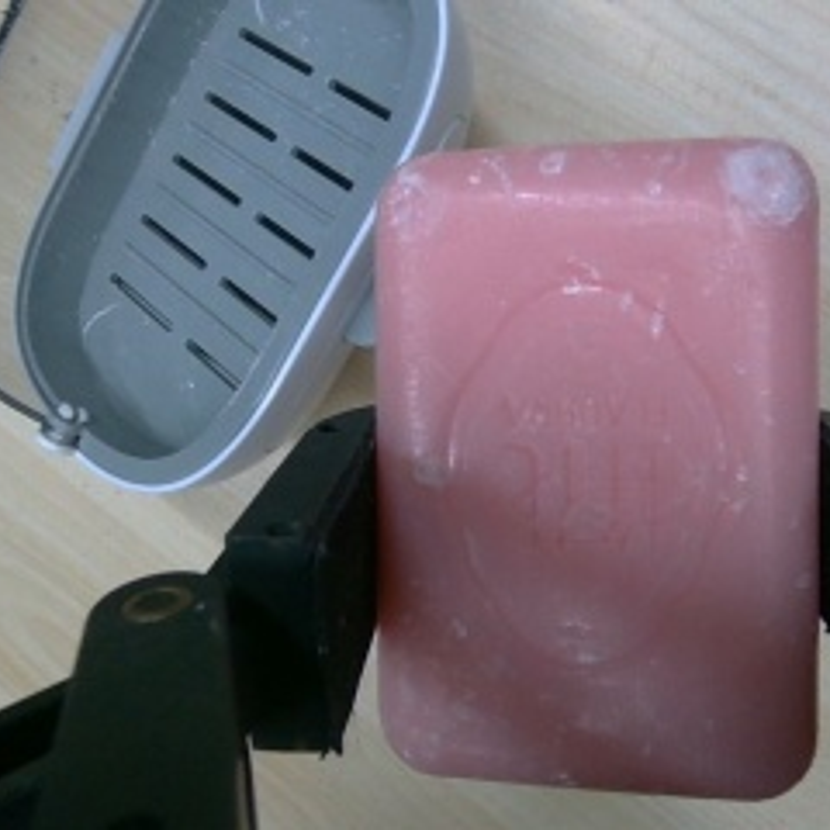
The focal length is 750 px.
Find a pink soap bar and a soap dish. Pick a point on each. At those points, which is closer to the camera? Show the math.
Pink soap bar: pixel (596, 468), depth: about 8.2 cm
Soap dish: pixel (229, 226), depth: about 16.9 cm
Compare the depths: 8.2 < 16.9
Closer to the camera: pink soap bar
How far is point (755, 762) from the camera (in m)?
0.08
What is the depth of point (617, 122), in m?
0.19
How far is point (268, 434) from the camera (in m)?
0.15
